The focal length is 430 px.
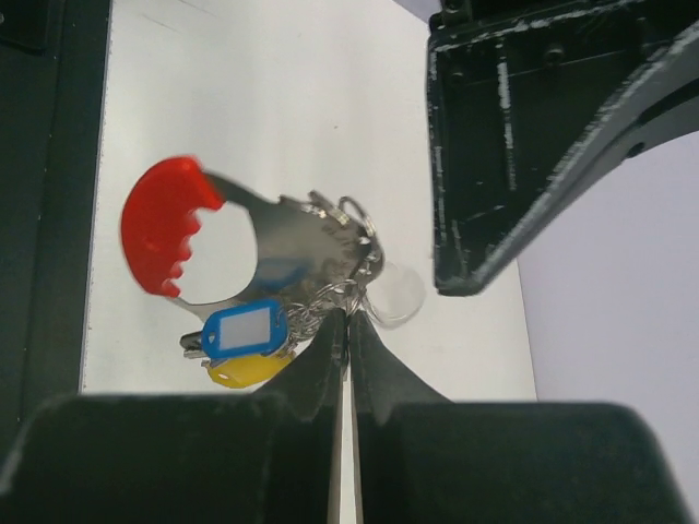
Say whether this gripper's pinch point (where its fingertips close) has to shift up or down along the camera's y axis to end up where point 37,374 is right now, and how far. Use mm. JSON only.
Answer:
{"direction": "down", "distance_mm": 62}

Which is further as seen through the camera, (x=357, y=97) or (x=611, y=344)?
(x=611, y=344)

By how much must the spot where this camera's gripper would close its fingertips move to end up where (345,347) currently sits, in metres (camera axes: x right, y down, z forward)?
(0.000, 0.003, -0.040)

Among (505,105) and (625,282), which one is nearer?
(505,105)

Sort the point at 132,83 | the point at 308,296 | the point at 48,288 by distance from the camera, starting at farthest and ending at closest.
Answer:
the point at 132,83 > the point at 48,288 > the point at 308,296

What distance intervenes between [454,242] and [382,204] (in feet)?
1.54

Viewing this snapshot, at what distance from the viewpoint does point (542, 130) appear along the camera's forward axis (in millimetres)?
132

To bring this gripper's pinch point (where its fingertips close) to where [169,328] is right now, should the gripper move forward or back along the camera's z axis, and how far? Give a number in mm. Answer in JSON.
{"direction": "forward", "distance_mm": 229}

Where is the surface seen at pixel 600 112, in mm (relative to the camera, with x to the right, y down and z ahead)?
(72, -45, 122)

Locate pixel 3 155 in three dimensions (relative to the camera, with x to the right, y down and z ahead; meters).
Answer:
(-0.265, -0.086, 0.322)

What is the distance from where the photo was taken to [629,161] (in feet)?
2.23

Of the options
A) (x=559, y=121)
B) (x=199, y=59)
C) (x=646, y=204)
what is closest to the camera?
(x=559, y=121)

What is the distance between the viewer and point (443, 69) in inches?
5.71

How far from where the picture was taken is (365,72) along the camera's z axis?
633 mm

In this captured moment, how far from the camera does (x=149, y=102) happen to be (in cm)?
40.9

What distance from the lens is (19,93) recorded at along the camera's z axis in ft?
1.11

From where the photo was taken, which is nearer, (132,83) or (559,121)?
(559,121)

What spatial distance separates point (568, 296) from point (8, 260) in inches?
29.98

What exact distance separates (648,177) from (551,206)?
0.68 metres

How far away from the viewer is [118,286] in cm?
35.9

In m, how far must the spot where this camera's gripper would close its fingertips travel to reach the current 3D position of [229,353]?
0.05

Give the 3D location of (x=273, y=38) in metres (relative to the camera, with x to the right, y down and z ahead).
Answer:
(-0.096, -0.286, 0.529)

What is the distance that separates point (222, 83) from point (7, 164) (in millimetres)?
225

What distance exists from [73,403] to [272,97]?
52.4cm

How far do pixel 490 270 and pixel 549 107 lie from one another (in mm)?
55

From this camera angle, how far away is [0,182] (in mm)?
317

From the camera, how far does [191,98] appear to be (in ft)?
1.44
